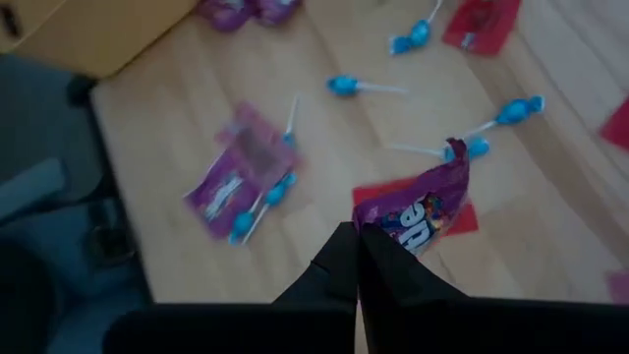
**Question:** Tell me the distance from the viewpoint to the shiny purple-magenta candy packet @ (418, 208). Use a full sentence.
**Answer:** The shiny purple-magenta candy packet @ (418, 208) sits 0.108 m from the camera.

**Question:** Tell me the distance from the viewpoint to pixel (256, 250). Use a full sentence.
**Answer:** Pixel (256, 250) sits 0.362 m from the camera.

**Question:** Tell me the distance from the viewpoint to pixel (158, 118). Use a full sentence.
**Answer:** Pixel (158, 118) sits 0.425 m from the camera.

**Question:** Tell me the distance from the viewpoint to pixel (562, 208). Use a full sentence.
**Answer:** Pixel (562, 208) sits 0.277 m from the camera.

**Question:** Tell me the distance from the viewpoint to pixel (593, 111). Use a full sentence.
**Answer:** Pixel (593, 111) sits 0.277 m from the camera.

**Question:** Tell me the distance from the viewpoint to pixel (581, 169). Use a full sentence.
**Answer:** Pixel (581, 169) sits 0.275 m from the camera.

